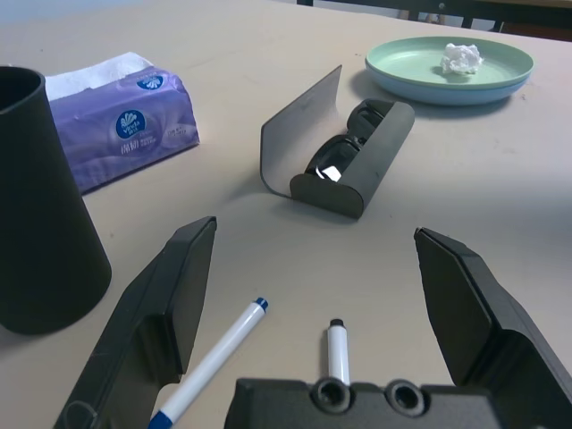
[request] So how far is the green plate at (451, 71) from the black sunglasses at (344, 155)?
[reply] 28.0 cm
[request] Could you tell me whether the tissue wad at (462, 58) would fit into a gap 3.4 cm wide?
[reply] Nope
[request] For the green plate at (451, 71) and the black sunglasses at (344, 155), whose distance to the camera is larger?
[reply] The green plate
